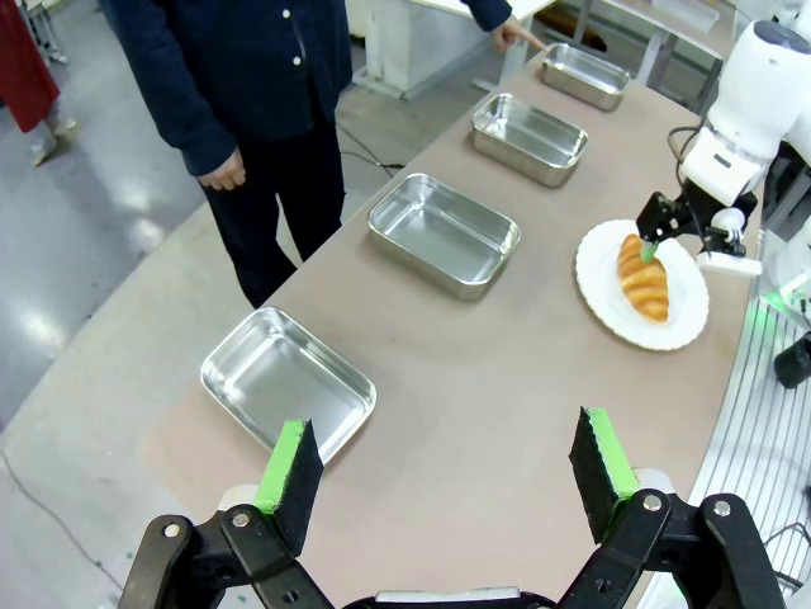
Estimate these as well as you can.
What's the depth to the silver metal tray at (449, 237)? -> 63.4 cm
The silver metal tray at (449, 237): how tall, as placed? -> 5.0 cm
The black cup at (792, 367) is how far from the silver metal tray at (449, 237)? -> 72.2 cm
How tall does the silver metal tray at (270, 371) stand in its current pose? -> 5.0 cm
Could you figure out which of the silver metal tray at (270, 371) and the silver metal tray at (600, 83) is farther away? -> the silver metal tray at (600, 83)
